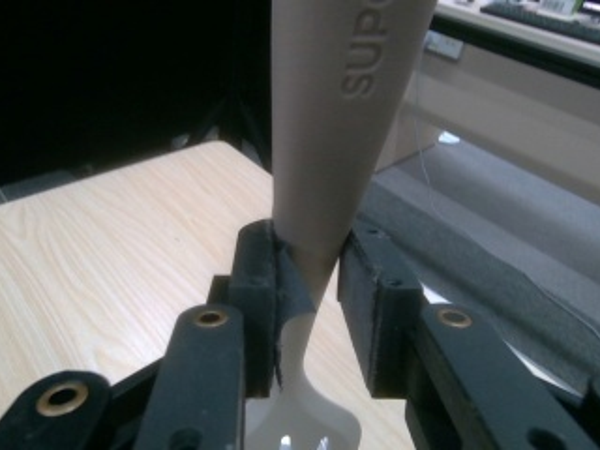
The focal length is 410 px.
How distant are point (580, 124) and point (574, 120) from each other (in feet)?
0.066

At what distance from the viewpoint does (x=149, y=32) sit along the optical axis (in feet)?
3.525

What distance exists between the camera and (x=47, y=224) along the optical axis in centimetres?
49.5

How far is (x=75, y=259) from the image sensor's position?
1.508 feet

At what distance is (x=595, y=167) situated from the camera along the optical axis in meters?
1.390

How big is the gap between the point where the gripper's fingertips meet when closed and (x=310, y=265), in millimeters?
16

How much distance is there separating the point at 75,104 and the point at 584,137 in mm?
1537

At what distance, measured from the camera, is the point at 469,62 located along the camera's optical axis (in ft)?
4.992

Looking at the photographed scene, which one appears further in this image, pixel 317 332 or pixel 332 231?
pixel 317 332

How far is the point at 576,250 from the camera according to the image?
1.805 meters

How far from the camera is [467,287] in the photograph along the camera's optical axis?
153.9 centimetres

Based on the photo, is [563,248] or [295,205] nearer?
[295,205]

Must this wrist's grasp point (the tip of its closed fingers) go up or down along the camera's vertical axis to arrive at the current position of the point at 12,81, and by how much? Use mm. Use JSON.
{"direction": "up", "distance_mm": 332}

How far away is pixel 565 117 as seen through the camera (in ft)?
4.550

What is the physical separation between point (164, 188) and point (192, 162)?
81 mm

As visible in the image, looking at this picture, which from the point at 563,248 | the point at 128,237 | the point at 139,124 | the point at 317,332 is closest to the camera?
the point at 317,332

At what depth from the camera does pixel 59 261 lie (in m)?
0.452

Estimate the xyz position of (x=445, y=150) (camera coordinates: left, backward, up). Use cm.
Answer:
(-79.5, -231.1, 40.9)

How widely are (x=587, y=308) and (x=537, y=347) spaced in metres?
0.334

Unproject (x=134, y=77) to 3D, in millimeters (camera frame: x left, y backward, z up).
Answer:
(466, -1107, 413)

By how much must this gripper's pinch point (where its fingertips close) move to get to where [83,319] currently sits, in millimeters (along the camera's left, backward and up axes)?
(224, -290, -91)

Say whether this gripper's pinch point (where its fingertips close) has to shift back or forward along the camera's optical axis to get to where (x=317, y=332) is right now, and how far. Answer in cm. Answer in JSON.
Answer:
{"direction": "forward", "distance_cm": 33.0}

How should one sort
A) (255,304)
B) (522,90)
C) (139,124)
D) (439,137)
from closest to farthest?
(255,304), (139,124), (522,90), (439,137)

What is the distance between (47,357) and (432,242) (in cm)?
154.5

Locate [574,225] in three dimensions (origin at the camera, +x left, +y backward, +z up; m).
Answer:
(-1.248, -1.949, -0.004)

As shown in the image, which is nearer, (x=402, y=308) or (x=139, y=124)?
(x=402, y=308)

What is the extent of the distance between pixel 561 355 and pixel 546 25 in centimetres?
107.4
